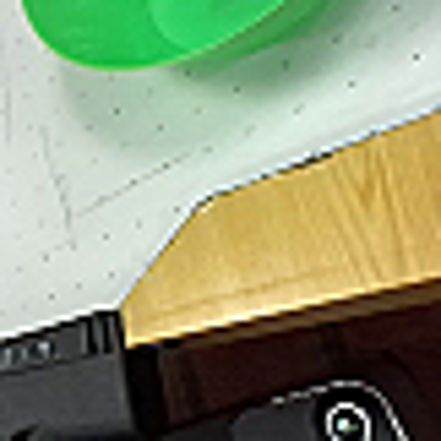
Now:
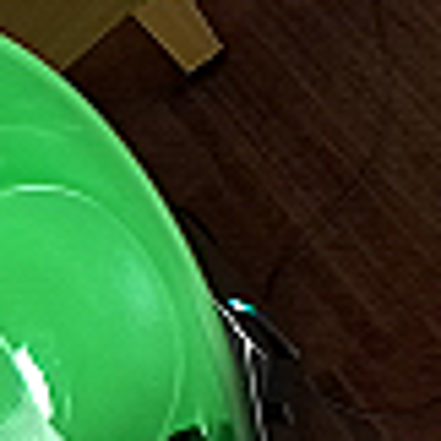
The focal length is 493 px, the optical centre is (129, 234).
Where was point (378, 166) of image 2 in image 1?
out of view
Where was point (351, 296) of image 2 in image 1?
out of view
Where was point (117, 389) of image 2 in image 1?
out of view
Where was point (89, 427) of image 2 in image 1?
out of view
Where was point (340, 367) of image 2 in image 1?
out of view
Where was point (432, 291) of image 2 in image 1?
out of view
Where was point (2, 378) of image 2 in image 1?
out of view
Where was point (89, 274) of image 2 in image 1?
out of view
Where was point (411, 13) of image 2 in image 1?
out of view
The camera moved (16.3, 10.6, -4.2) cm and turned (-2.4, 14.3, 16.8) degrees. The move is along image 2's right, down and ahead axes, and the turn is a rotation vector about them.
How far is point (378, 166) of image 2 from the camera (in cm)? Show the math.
Same point in image 1: out of view, so can't triangulate
Depth ≈ 88.2 cm
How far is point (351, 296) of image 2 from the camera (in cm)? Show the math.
Same point in image 1: out of view, so can't triangulate
Depth ≈ 91.6 cm
